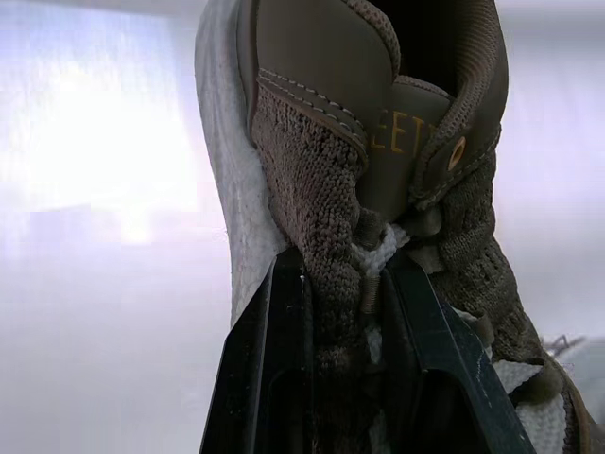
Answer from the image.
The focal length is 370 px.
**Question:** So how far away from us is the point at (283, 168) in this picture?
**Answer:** Estimated at 0.086 meters.

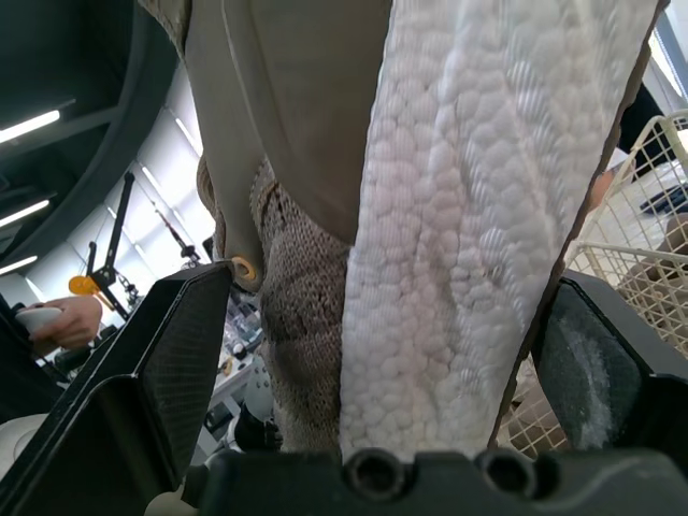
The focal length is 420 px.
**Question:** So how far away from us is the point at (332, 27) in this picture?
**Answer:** Estimated at 0.082 meters.

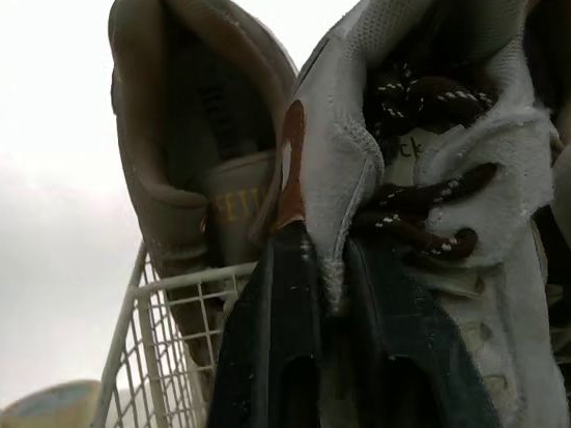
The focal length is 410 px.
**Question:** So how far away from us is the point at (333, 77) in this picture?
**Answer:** Estimated at 0.090 meters.

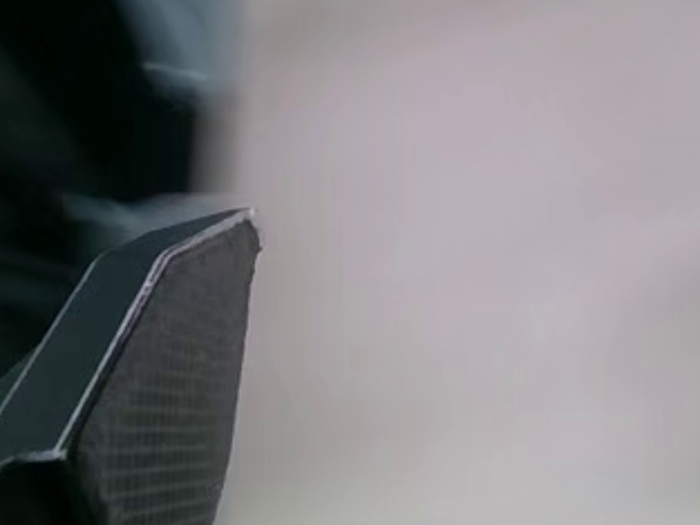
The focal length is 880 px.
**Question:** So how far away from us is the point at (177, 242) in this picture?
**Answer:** Estimated at 0.083 meters.

